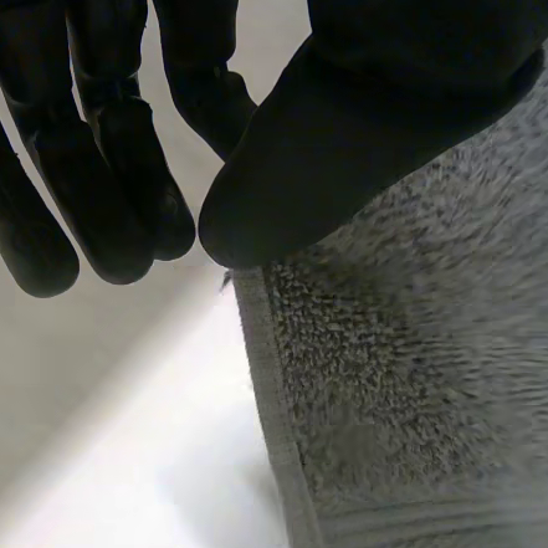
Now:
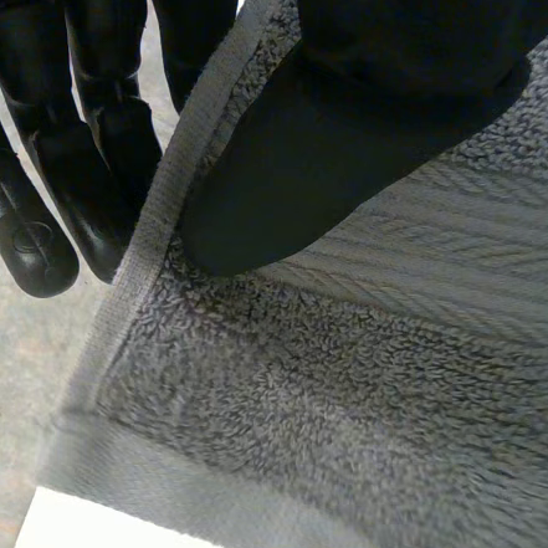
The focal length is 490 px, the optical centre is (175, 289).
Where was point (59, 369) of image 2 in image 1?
[43, 442]
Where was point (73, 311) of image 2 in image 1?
[75, 397]
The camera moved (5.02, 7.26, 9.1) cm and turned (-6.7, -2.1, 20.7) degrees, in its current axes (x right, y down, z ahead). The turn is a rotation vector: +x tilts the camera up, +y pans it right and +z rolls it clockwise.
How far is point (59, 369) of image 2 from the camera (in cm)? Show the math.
In image 1: (43, 442)
Lens distortion: small
With the camera's turn undone = (43, 442) rotated by (6.7, 2.1, -20.7) degrees = (116, 413)
Disparity in x = 116 - 59 = 57 px
Pixels from centre = 116 - 175 = -59 px
Depth = (focal length * move right - pixels from centre * move ahead) / disparity = (490 * 5.02 - (-59) * 9.1) / 57 = (2459.8 - (-536.9)) / 57 = 2996.7 / 57 = 52.6 cm
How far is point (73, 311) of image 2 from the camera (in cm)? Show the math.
In image 1: (75, 397)
Lens distortion: small
With the camera's turn undone = (75, 397) rotated by (6.7, 2.1, -20.7) degrees = (128, 363)
Disparity in x = 128 - 73 = 55 px
Pixels from centre = 128 - 175 = -47 px
Depth = (focal length * move right - pixels from centre * move ahead) / disparity = (490 * 5.02 - (-47) * 9.1) / 55 = (2459.8 - (-427.7)) / 55 = 2887.5 / 55 = 52.5 cm
